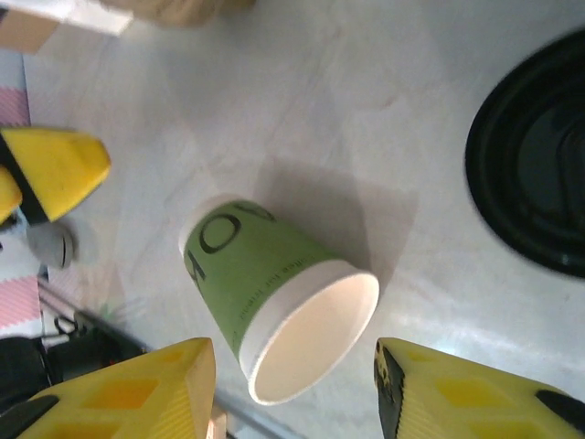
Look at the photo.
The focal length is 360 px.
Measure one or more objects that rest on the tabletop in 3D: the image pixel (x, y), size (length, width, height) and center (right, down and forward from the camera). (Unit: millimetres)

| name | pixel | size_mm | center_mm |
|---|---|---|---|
| green paper cup | [288, 307] | [119, 77, 86] | [-9, 28, 205] |

